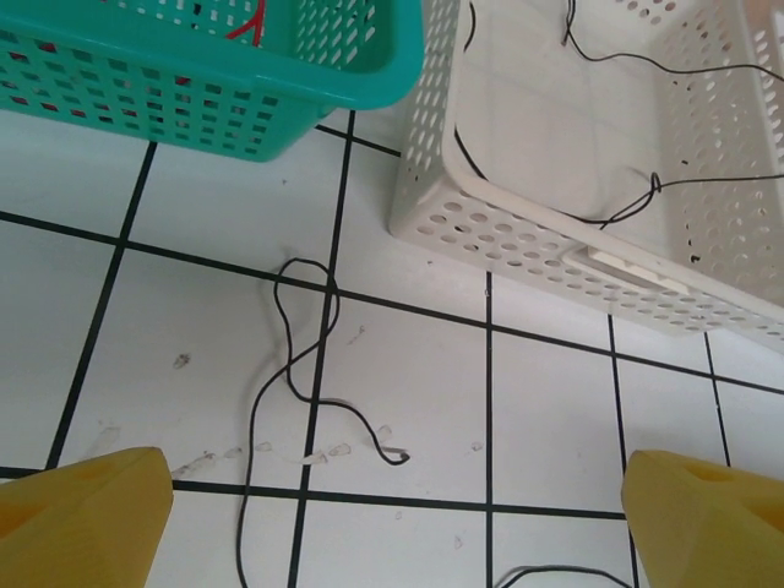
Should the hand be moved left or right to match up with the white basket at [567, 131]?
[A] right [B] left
[A]
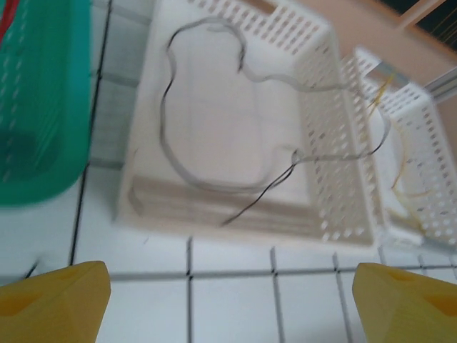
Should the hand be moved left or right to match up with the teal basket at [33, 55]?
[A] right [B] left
[B]
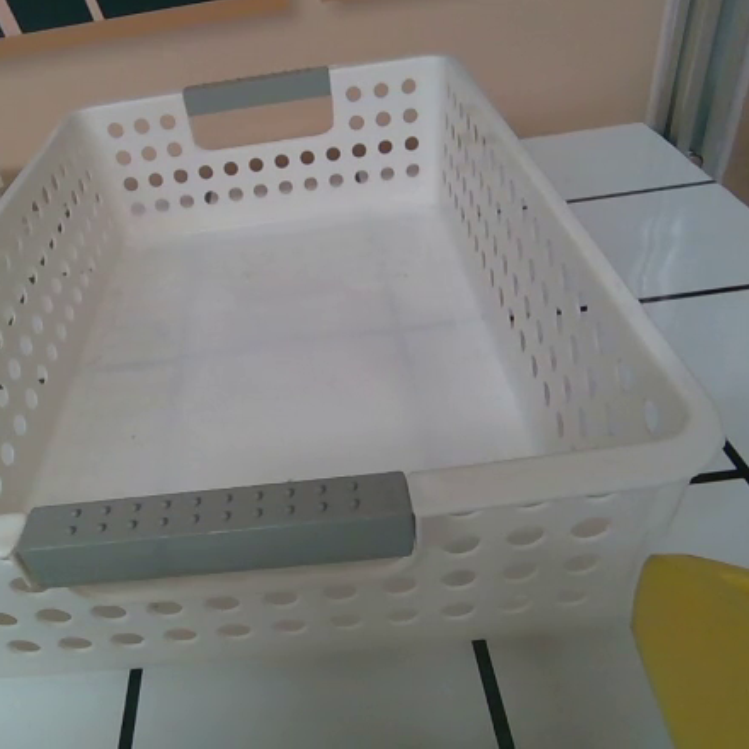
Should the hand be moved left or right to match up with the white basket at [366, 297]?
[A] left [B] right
[B]
